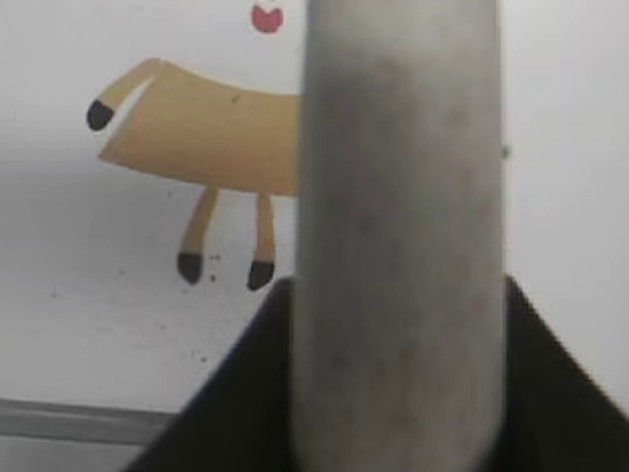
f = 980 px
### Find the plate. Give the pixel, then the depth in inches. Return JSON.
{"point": null, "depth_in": null}

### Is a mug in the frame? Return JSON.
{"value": false}

### In terms of distance from the camera, does the point at column 266, row 368 exceed the deer drawing at column 195, row 85? Return JSON.
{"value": false}

